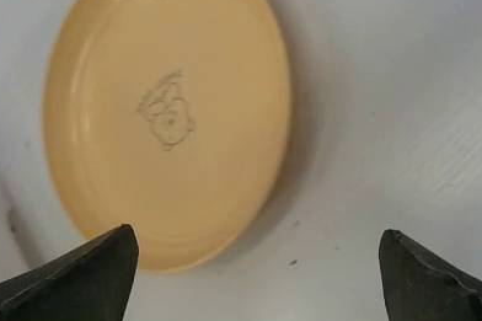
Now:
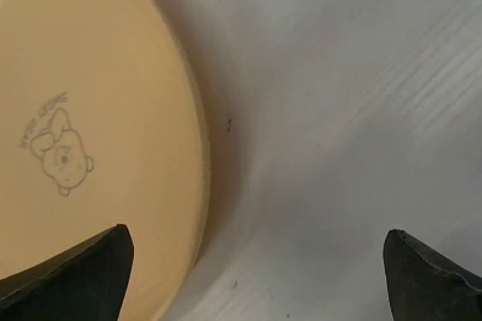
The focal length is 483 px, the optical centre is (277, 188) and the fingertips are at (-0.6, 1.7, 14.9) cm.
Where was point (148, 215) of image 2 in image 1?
[232, 169]
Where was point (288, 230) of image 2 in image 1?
[344, 182]
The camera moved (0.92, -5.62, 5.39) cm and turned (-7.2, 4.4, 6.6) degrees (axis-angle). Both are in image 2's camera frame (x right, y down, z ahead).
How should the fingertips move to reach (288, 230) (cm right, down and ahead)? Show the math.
Same point in image 1: (344, 182)
Lens distortion: small
Corrected for the turn = (344, 182) rotated by (7.2, -4.4, -6.6) degrees = (302, 116)
Disparity in y = 116 - 230 = -114 px
Pixels from centre = 116 - 188 = -72 px
Depth = (focal length * move down - pixels from centre * move ahead) / disparity = (483 * (-5.62) - (-72) * 5.39) / (-114) = (-2714.46 - (-388.08)) / (-114) = -2326.38 / (-114) = 20.4 cm
Right of the camera = (x - centre x) * depth / focal length = (288 - 277) * 20.4 / 483 = 0.5 cm
Down from the camera = (y - centre y) * depth / focal length = (230 - 188) * 20.4 / 483 = 1.8 cm
Offset = (right, down, depth) - fingertips = (0.5, 1.8, 20.4) - (-0.6, 1.7, 14.9) = (1.1, 0.1, 5.5) cm
If I closed now, would that point be between the fingertips? no
